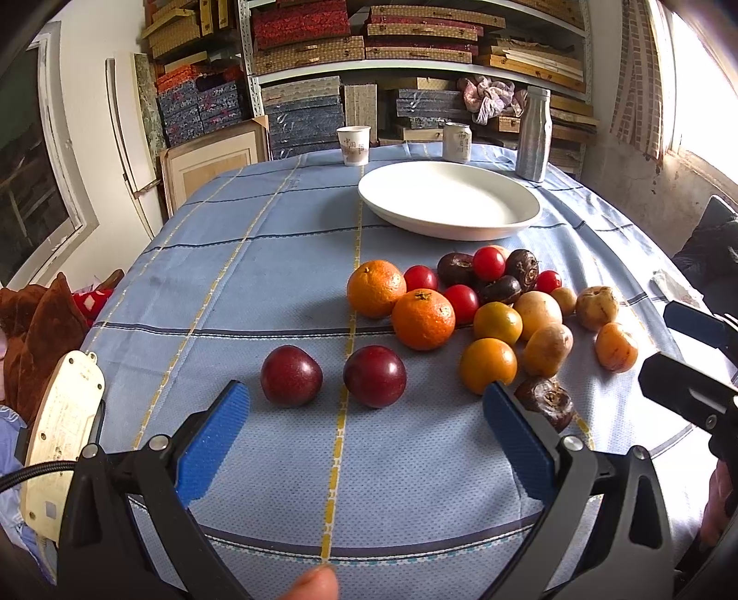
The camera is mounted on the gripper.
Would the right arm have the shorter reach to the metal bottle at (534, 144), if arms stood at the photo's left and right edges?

yes

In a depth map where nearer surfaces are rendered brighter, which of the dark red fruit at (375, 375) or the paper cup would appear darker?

the paper cup

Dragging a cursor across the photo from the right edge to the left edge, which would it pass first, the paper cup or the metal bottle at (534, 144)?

the metal bottle

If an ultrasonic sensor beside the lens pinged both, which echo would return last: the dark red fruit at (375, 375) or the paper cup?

the paper cup

